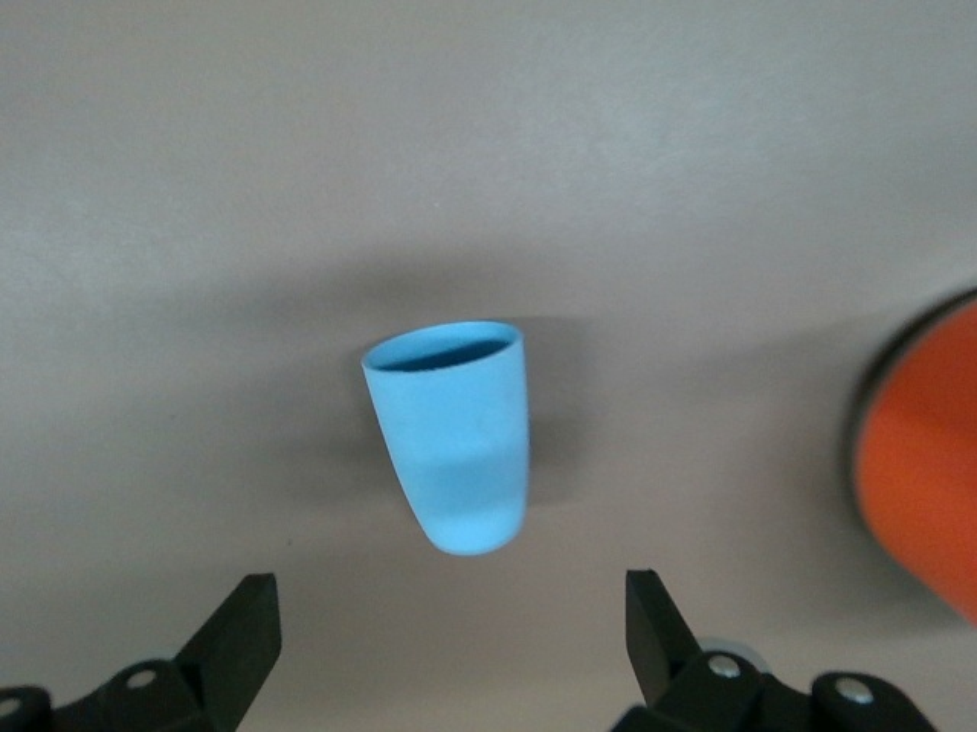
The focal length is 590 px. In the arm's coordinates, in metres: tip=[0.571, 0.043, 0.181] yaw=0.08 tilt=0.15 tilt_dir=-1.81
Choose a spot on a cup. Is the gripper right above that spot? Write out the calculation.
Cup: at (455, 444)
Where the gripper would land: (478, 432)
Gap right in the picture ≈ -0.010 m
Gap up in the picture ≈ -0.005 m
Picture right, in the arm's axes = (cos(yaw), sin(yaw)) = (cos(0.08), sin(0.08)) = (0.997, 0.080)
Picture up, in the arm's axes = (-sin(yaw), cos(yaw)) = (-0.080, 0.997)
Move = gap right × picture right + gap up × picture up = -0.010 × (0.997, 0.080) + (-0.005) × (-0.080, 0.997) = (-0.010, -0.006) m
Goal = tip + move = (0.571, 0.043) + (-0.010, -0.006) = (0.561, 0.037) m
Distance to move = √((-0.010)² + (-0.006)²) = 0.012 m
Lined up (within 0.02 m)? 0.012 < 0.02, so yes
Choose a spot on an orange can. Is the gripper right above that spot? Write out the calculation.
Orange can: at (924, 456)
Where the gripper would land: (478, 432)
Gap right in the picture ≈ 0.204 m
Gap up in the picture ≈ -0.009 m
Picture right, in the arm's axes = (cos(yaw), sin(yaw)) = (cos(0.08), sin(0.08)) = (0.997, 0.080)
Picture up, in the arm's axes = (-sin(yaw), cos(yaw)) = (-0.080, 0.997)
Move = gap right × picture right + gap up × picture up = 0.204 × (0.997, 0.080) + (-0.009) × (-0.080, 0.997) = (0.204, 0.007) m
Goal = tip + move = (0.571, 0.043) + (0.204, 0.007) = (0.775, 0.050) m
Distance to move = √(0.204² + 0.007²) = 0.204 m
Lined up (within 0.02 m)? 0.204 ≥ 0.02, so no
